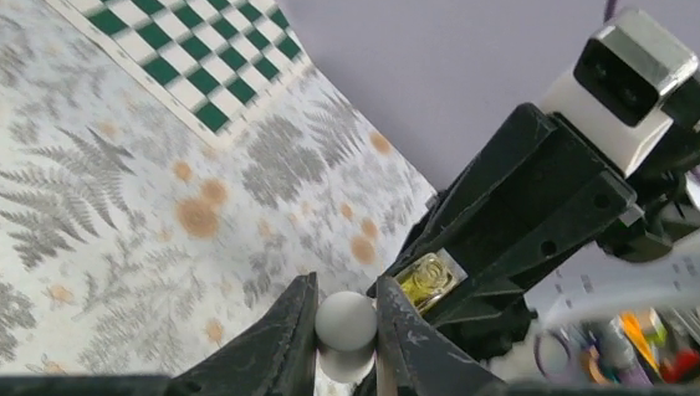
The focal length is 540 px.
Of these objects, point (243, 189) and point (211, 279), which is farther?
point (243, 189)

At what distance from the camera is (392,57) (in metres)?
0.81

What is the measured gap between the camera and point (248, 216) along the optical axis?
580mm

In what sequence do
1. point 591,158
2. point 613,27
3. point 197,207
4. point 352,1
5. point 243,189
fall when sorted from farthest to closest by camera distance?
point 352,1, point 243,189, point 197,207, point 591,158, point 613,27

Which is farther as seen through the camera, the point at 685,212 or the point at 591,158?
the point at 685,212

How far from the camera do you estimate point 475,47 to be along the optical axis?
762mm

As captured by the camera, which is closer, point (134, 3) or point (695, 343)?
point (134, 3)

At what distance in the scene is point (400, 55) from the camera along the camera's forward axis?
0.80 meters

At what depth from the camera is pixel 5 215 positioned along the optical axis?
419 mm

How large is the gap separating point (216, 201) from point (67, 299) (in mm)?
184

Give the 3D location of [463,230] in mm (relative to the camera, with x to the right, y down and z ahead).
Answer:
(64, 18, 303)

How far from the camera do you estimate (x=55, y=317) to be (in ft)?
1.32

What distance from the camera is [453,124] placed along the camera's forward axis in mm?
832

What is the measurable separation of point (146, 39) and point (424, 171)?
469mm

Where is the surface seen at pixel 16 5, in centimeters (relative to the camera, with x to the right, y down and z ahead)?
(-32.7, -18.9, 53.0)

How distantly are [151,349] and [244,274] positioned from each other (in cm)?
12.5

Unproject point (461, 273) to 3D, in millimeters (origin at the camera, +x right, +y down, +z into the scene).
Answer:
(55, 37, 259)

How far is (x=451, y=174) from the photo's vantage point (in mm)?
875

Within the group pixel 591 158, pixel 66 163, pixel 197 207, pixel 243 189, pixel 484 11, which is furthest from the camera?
pixel 484 11

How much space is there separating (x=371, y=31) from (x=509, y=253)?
609mm

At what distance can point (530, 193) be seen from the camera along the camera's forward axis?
0.921 feet

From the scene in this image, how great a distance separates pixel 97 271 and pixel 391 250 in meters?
0.37

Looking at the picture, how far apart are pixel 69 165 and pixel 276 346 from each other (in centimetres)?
45.6
